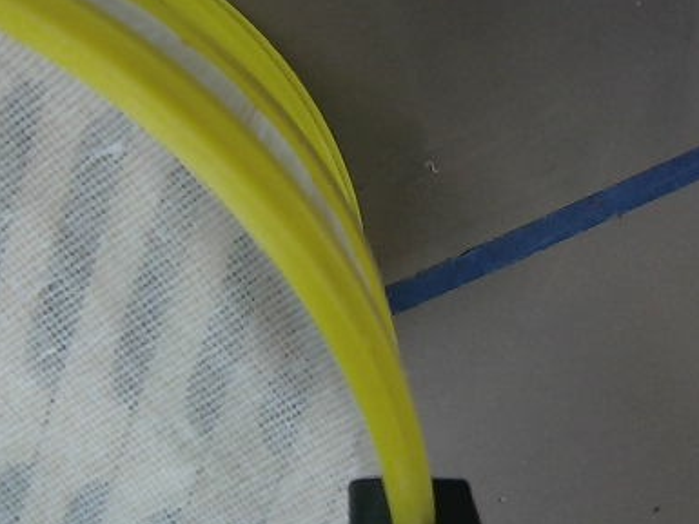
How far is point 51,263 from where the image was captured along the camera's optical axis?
0.504 ft

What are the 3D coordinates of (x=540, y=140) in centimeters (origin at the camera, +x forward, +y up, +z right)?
(26.3, 3.8, 6.0)

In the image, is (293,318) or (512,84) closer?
(293,318)

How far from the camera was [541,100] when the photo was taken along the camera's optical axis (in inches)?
10.23

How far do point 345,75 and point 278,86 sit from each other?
0.078ft

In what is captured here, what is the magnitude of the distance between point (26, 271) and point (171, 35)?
58 millimetres

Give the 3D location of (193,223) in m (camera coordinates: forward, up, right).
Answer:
(0.147, 0.007, -0.027)

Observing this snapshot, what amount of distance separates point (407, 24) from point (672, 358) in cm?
14.1

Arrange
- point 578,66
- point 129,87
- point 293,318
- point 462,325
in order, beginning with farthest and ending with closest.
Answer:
point 462,325 → point 578,66 → point 293,318 → point 129,87

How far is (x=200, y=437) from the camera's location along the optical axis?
0.539 ft

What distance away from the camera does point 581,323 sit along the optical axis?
11.01 inches

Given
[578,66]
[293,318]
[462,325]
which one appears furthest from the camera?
[462,325]

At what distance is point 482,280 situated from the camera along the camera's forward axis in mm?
275

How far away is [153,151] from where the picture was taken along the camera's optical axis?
142mm

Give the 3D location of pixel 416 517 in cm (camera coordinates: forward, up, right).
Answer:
(13.7, -4.1, 1.1)

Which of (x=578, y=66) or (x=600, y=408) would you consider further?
(x=600, y=408)

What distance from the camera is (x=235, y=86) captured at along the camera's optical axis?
12.8 cm

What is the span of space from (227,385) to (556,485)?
0.17 m

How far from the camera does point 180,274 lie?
0.15 meters

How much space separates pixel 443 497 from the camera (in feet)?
0.49

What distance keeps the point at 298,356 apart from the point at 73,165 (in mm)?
52

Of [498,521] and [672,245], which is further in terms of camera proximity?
[498,521]

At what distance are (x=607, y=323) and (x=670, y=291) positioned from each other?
2.3cm
